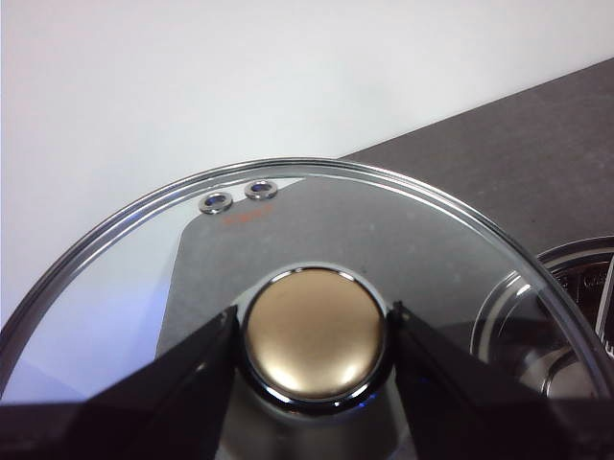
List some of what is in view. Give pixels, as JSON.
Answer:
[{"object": "glass lid", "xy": [384, 220]}]

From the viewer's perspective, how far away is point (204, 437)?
0.099m

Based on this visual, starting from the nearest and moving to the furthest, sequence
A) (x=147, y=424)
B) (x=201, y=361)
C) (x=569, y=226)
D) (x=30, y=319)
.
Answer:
1. (x=147, y=424)
2. (x=201, y=361)
3. (x=30, y=319)
4. (x=569, y=226)

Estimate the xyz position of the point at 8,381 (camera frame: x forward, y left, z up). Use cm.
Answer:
(15.6, 11.0, -5.4)

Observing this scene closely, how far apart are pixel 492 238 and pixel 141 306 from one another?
148 millimetres

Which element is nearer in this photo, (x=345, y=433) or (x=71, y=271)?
(x=345, y=433)

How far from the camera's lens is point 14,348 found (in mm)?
161

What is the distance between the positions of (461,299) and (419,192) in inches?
2.02

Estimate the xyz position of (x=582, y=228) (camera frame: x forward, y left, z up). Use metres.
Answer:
(0.559, -0.343, 0.003)

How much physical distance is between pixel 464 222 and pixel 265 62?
59.3cm

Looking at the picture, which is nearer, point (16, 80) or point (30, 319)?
point (30, 319)

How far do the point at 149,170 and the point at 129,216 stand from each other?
2.166ft

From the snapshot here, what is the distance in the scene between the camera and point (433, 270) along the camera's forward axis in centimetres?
18.1

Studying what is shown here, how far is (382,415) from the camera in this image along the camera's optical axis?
12.6 centimetres

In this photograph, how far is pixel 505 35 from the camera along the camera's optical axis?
2.371 feet

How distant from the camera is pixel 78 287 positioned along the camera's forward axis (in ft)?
0.569

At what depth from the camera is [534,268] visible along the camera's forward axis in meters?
0.171

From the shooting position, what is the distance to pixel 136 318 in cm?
17.9
